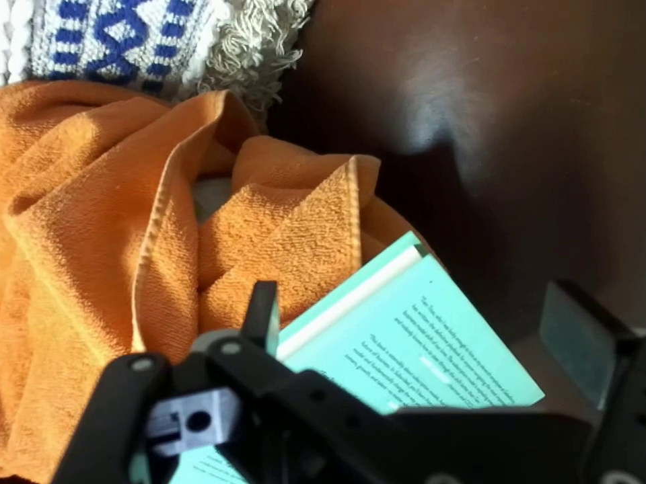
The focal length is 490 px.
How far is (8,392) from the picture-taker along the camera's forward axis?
34.0cm

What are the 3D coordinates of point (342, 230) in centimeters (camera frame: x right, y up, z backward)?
(1.2, 0.7, -30.5)

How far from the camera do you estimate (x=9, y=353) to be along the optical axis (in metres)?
0.342

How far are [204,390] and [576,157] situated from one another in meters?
0.342

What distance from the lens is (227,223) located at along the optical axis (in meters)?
0.308

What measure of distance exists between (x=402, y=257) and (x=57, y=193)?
219 mm

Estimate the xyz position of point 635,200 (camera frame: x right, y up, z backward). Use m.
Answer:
(0.231, 0.031, -0.370)

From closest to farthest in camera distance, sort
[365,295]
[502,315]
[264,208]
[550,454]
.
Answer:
[550,454]
[365,295]
[264,208]
[502,315]

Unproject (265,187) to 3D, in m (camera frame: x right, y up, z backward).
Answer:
(-0.038, 0.036, -0.324)

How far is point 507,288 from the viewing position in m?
0.404

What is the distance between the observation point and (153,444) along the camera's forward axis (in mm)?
102

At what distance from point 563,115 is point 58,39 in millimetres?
367

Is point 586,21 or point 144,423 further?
point 586,21

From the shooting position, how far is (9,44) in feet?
1.126

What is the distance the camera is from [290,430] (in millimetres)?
88

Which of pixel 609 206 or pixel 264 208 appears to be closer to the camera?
pixel 264 208

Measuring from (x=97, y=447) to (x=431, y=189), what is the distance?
355 mm

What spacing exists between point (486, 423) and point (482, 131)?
1.048ft

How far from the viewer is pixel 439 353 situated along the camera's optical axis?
10.86 inches

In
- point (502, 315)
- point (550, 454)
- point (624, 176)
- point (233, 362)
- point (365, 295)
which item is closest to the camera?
point (550, 454)

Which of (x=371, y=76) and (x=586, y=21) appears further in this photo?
(x=371, y=76)

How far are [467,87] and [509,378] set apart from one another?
211mm

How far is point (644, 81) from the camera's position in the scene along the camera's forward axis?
34.5cm
